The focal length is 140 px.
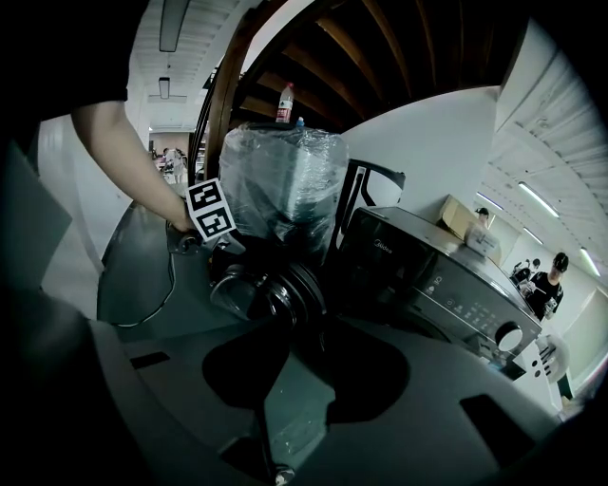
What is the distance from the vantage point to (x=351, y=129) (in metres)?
1.408

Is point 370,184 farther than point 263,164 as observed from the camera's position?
Yes

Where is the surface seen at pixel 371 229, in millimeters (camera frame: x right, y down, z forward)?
(152, -36, 321)

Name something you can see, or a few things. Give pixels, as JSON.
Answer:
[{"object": "door", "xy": [270, 290]}]

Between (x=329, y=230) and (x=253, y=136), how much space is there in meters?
0.651

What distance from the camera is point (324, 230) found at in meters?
0.838

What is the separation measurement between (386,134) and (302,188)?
4.675 feet

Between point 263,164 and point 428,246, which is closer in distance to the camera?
point 428,246

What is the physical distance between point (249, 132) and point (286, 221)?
0.435 metres

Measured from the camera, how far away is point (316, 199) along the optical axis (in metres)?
0.647

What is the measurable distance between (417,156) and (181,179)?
522.4 centimetres

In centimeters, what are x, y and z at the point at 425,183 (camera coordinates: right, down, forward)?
(117.8, -61.0, 113.5)

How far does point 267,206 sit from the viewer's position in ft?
1.981

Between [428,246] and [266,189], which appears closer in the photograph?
[428,246]

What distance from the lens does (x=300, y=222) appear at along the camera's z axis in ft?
2.178

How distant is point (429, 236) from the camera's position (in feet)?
0.970

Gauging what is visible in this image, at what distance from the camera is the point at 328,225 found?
852mm

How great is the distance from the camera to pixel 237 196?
661 millimetres
